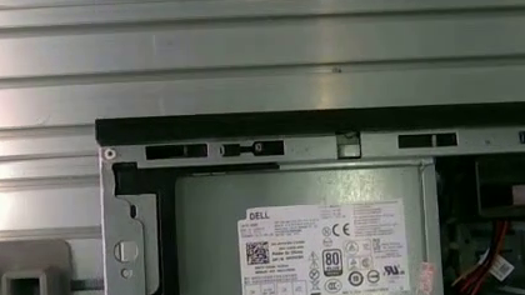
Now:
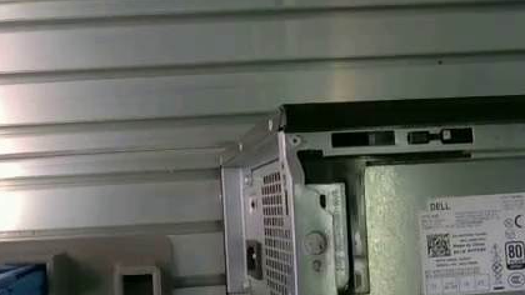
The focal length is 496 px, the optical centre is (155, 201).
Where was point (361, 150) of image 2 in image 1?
[176, 162]
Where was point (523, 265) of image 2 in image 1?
[339, 272]
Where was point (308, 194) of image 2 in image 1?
[118, 205]
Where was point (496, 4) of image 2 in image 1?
[393, 14]
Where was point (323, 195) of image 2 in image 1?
[133, 206]
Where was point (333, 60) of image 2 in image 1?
[231, 69]
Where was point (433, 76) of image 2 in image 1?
[330, 85]
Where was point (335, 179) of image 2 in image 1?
[147, 190]
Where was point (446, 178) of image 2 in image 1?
[265, 188]
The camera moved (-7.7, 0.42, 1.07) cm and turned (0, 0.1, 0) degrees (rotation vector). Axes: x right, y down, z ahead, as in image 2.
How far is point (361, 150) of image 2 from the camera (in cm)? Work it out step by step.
Match in image 1: (176, 162)
Lens distortion: small
Without the rotation = (176, 162) rotated by (0, -0.1, 0) degrees = (175, 162)
Disparity in x = 175 - 361 = -186 px
Pixels from centre = 175 - 155 = 20 px
Depth = (focal length * move right - pixels from centre * move ahead) / disparity = (496 * (-7.7) - 20 * 1.07) / (-186) = (-3819.2 - 21.4) / (-186) = -3840.6 / (-186) = 20.6 cm
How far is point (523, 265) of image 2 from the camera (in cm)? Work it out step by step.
Match in image 1: (339, 272)
Lens distortion: small
Without the rotation = (339, 272) rotated by (0, -0.1, 0) degrees = (338, 272)
Disparity in x = 338 - 523 = -185 px
Pixels from centre = 338 - 155 = 183 px
Depth = (focal length * move right - pixels from centre * move ahead) / disparity = (496 * (-7.7) - 183 * 1.07) / (-185) = (-3819.2 - 195.81) / (-185) = -4015.01 / (-185) = 21.7 cm
